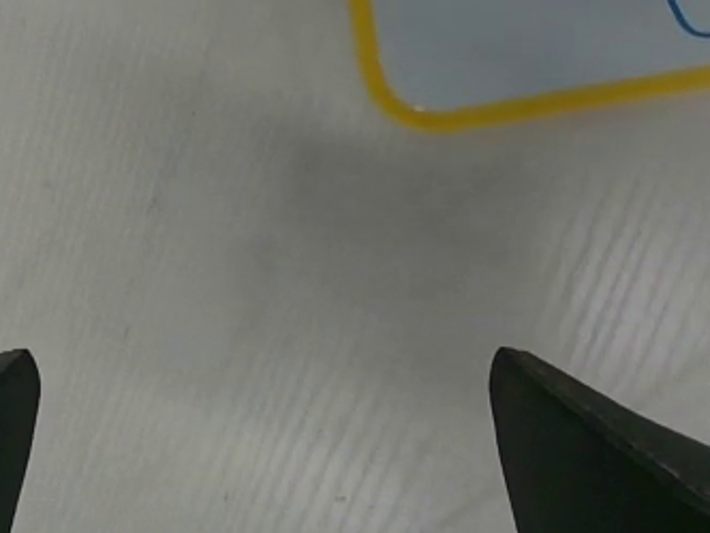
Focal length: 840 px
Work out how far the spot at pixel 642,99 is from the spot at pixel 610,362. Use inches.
2.8

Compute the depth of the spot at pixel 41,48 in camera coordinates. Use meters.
0.238

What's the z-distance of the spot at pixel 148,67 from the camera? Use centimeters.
23.6

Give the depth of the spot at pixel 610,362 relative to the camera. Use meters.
0.236

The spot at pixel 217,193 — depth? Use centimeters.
23.9

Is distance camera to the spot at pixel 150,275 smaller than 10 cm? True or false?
False.

